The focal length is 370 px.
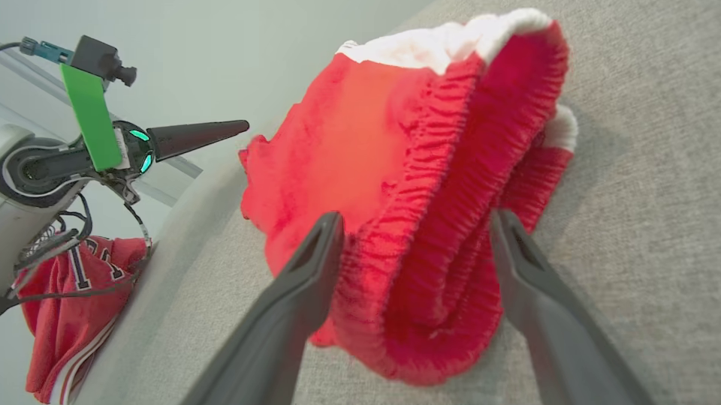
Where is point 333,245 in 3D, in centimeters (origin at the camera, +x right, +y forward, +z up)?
(-0.7, 9.8, -1.1)

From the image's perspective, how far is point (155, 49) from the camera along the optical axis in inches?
29.34

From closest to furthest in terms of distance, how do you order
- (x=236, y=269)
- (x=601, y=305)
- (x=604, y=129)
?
(x=601, y=305)
(x=604, y=129)
(x=236, y=269)

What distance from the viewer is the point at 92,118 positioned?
0.912ft

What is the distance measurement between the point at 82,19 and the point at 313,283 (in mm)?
896

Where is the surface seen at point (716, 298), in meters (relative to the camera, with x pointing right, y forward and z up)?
(0.079, 0.073, -0.022)

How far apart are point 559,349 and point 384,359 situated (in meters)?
0.048

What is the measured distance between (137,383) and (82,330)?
15.2 cm

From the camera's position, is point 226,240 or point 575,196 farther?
point 226,240

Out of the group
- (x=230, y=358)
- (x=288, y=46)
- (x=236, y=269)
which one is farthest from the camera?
(x=288, y=46)

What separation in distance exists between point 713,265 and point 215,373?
0.107m

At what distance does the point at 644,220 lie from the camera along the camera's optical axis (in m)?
0.090

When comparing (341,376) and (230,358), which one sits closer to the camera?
(230,358)

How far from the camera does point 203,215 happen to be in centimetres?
39.4

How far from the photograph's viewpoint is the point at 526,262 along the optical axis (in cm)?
7.9

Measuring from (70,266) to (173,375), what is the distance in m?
0.210

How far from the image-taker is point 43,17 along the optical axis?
0.736 metres

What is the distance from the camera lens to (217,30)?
68.0cm

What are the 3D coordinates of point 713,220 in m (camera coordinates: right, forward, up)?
(0.085, 0.079, -0.004)

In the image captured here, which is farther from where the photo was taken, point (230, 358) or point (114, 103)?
point (114, 103)

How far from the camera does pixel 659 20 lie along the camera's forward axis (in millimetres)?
115

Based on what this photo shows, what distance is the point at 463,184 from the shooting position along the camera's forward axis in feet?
0.345

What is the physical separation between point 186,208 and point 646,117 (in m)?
0.469
